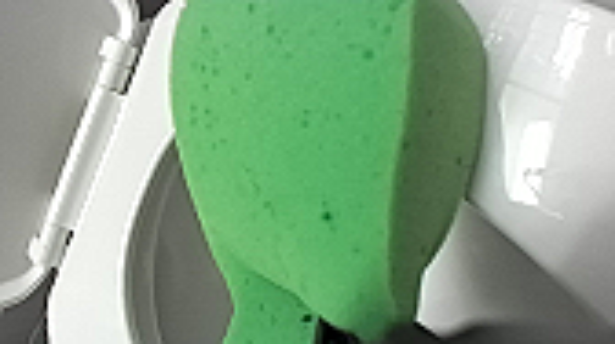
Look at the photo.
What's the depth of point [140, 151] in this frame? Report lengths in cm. 26.2
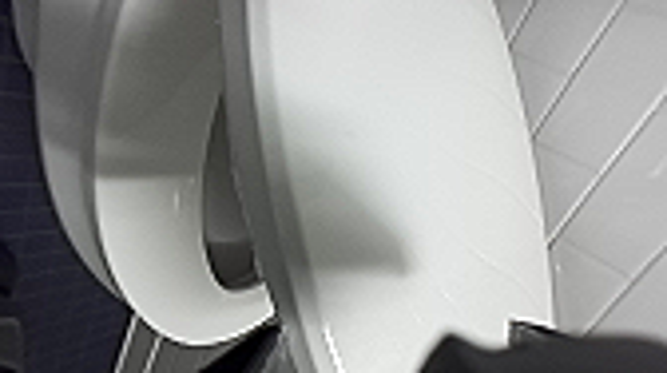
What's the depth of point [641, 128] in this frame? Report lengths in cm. 36.2
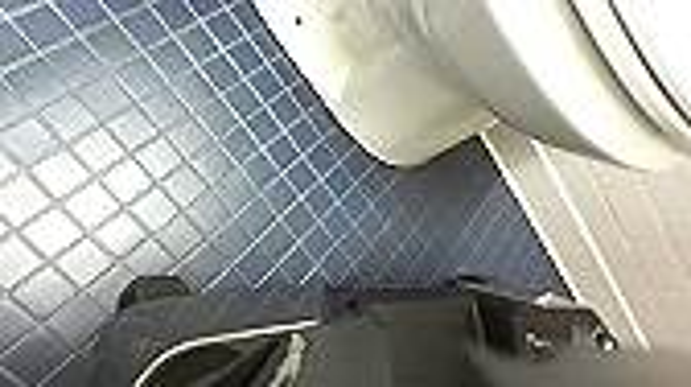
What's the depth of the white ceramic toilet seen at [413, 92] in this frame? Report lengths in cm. 54.8
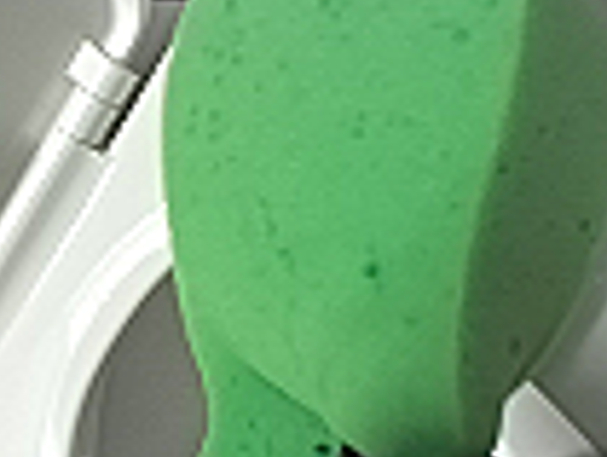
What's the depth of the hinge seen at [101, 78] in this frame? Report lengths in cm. 25.0
